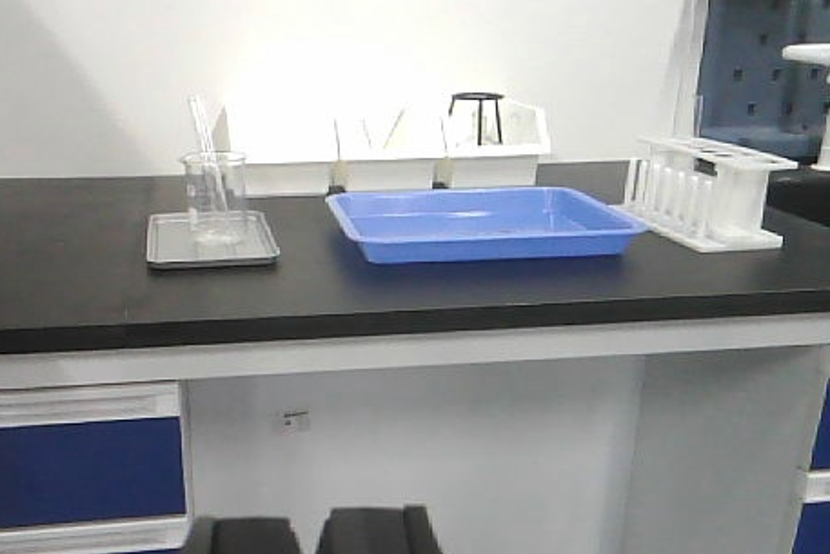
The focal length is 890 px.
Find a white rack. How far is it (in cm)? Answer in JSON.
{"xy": [698, 187], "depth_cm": 102.4}
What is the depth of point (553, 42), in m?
1.481
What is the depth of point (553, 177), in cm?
142.9
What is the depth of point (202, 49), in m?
1.420
